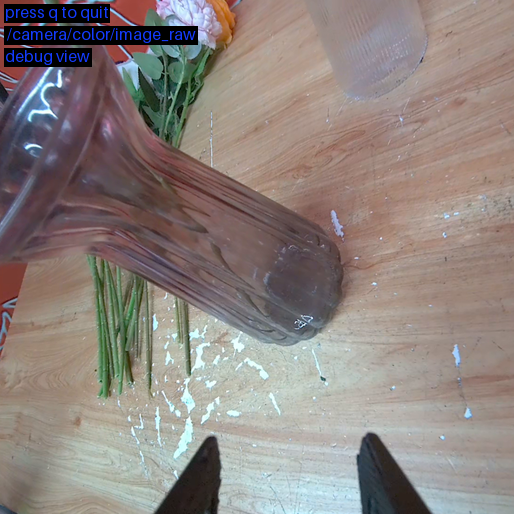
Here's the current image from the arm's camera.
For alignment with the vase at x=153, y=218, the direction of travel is left.
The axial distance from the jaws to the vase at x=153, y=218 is 7.4 centimeters.
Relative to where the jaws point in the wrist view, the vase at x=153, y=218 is 4.4 centimeters up.
